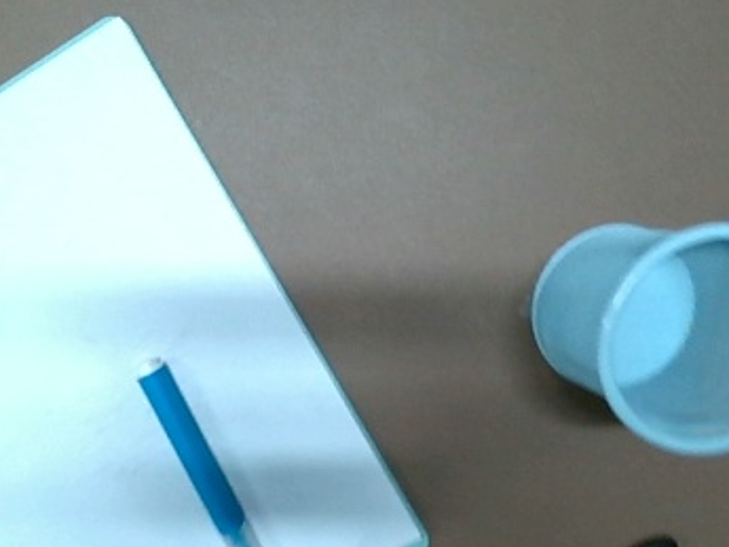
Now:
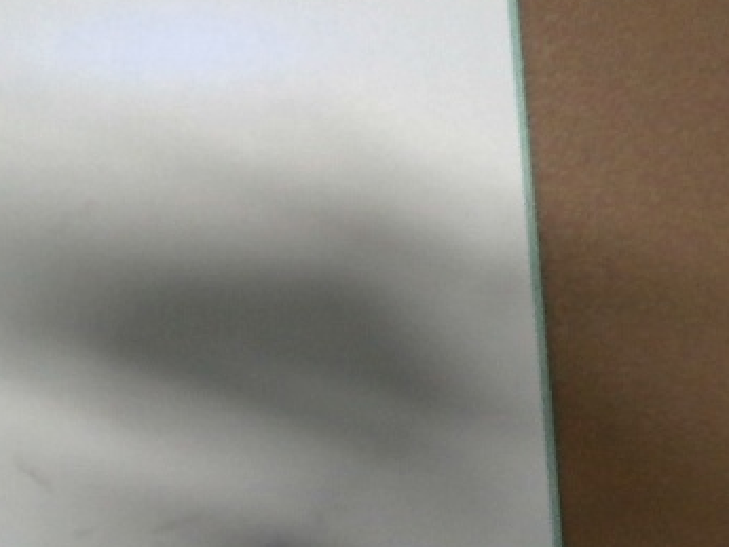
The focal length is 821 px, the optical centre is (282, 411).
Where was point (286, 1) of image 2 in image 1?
[108, 142]
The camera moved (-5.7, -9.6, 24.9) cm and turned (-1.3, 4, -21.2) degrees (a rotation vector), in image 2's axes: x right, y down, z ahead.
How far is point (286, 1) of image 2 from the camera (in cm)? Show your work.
Same point in image 1: (108, 142)
Lens distortion: small
With the camera's turn undone = (108, 142) rotated by (1.3, -4, 21.2) degrees = (163, 62)
Disparity in x = 163 - 286 = -123 px
Pixels from centre = 163 - 282 = -119 px
Depth = (focal length · move right - pixels from centre · move ahead) / disparity = (821 · (-5.7) - (-119) · 24.9) / (-123) = (-4679.7 - (-2963.1)) / (-123) = -1716.6 / (-123) = 14.0 cm
